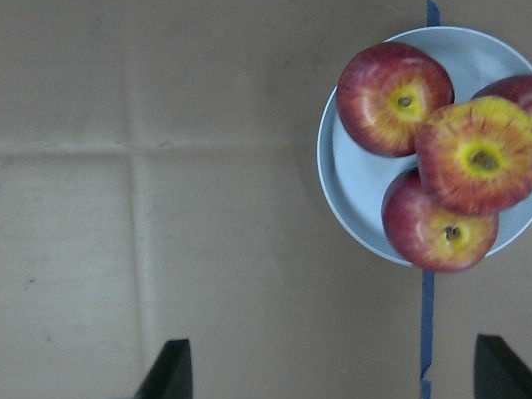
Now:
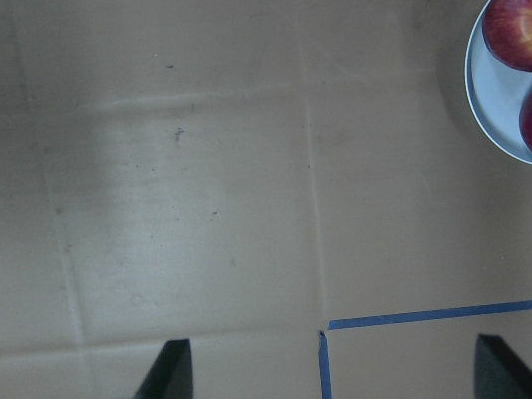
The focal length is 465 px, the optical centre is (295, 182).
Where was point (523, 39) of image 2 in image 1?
[365, 122]
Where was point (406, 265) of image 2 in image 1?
[252, 361]
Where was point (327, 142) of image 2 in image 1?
[164, 212]
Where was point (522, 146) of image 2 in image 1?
[385, 239]
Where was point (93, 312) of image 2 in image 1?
out of view
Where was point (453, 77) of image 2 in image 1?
[312, 151]
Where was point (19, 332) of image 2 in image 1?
out of view
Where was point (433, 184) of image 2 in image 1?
[286, 271]
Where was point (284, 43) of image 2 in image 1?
[118, 96]
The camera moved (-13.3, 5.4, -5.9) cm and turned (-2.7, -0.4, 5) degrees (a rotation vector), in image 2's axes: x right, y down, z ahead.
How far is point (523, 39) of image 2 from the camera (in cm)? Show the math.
Match in image 1: (365, 122)
Lens distortion: small
Without the rotation = (365, 122) rotated by (2.7, 0.4, -5) degrees = (362, 93)
Disparity in x = 362 − 523 = -161 px
Pixels from centre = 362 − 295 = 67 px
Depth = (focal length × move right − pixels from centre × move ahead) / disparity = (465 × (-13.3) − 67 × (-5.9)) / (-161) = (-6184.5 − (-395.3)) / (-161) = -5789.2 / (-161) = 36.0 cm
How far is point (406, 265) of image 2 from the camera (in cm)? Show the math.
Match in image 1: (252, 361)
Lens distortion: small
Without the rotation = (252, 361) rotated by (2.7, 0.4, -5) degrees = (271, 339)
Disparity in x = 271 − 406 = -135 px
Pixels from centre = 271 − 295 = -24 px
Depth = (focal length × move right − pixels from centre × move ahead) / disparity = (465 × (-13.3) − (-24) × (-5.9)) / (-135) = (-6184.5 − 141.6) / (-135) = -6326.1 / (-135) = 46.9 cm
